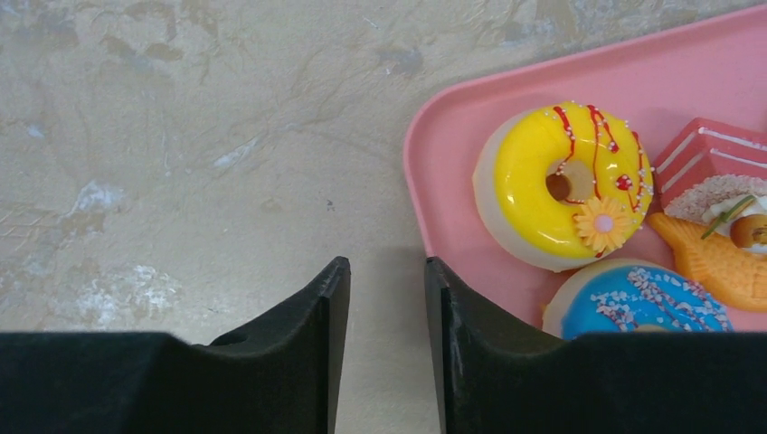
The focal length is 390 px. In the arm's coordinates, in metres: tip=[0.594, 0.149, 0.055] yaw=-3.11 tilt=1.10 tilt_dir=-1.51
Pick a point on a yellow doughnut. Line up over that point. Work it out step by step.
Yellow doughnut: at (563, 176)
Where the gripper would land: (390, 269)
Error right in the image ≈ 0.070 m
Error up in the image ≈ 0.035 m
Image right, in the arm's axes = (cos(yaw), sin(yaw)) = (cos(-3.11), sin(-3.11)) = (-1.000, -0.032)
Image up, in the arm's axes = (-sin(yaw), cos(yaw)) = (0.032, -1.000)
Move = error right × image right + error up × image up = 0.070 × (-1.000, -0.032) + 0.035 × (0.032, -1.000) = (-0.069, -0.037) m
Goal = tip + move = (0.594, 0.149) + (-0.069, -0.037) = (0.525, 0.112) m
Distance to move = √((-0.069)² + (-0.037)²) = 0.078 m
Lined up before moving (within 0.02 m)? 0.078 ≥ 0.02, so no
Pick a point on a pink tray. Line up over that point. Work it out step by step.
Pink tray: at (686, 72)
Where the gripper would land: (390, 269)
Error right in the image ≈ 0.139 m
Error up in the image ≈ 0.091 m
Image right, in the arm's axes = (cos(yaw), sin(yaw)) = (cos(-3.11), sin(-3.11)) = (-1.000, -0.032)
Image up, in the arm's axes = (-sin(yaw), cos(yaw)) = (0.032, -1.000)
Move = error right × image right + error up × image up = 0.139 × (-1.000, -0.032) + 0.091 × (0.032, -1.000) = (-0.136, -0.095) m
Goal = tip + move = (0.594, 0.149) + (-0.136, -0.095) = (0.458, 0.054) m
Distance to move = √((-0.136)² + (-0.095)²) = 0.166 m
Lined up before moving (within 0.02 m)? 0.166 ≥ 0.02, so no
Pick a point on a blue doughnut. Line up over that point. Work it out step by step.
Blue doughnut: at (632, 296)
Where the gripper would land: (390, 269)
Error right in the image ≈ 0.090 m
Error up in the image ≈ -0.013 m
Image right, in the arm's axes = (cos(yaw), sin(yaw)) = (cos(-3.11), sin(-3.11)) = (-1.000, -0.032)
Image up, in the arm's axes = (-sin(yaw), cos(yaw)) = (0.032, -1.000)
Move = error right × image right + error up × image up = 0.090 × (-1.000, -0.032) + (-0.013) × (0.032, -1.000) = (-0.090, 0.010) m
Goal = tip + move = (0.594, 0.149) + (-0.090, 0.010) = (0.504, 0.159) m
Distance to move = √((-0.090)² + 0.010²) = 0.091 m
Lined up before moving (within 0.02 m)? 0.091 ≥ 0.02, so no
